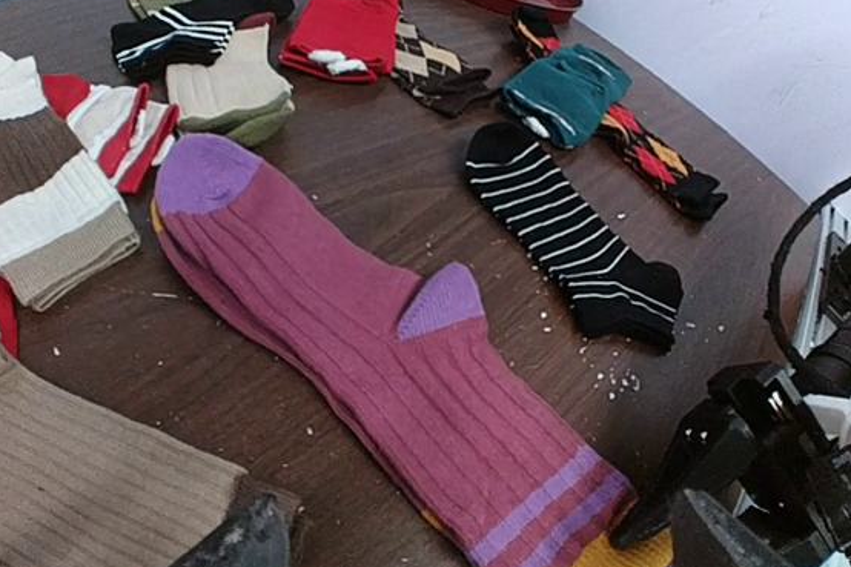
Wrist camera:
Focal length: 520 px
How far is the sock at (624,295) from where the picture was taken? about 31.9 cm
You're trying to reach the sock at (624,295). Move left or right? right
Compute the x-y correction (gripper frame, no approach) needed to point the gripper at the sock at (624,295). right: 8.9 cm and down: 6.7 cm
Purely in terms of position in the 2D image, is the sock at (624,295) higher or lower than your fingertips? higher
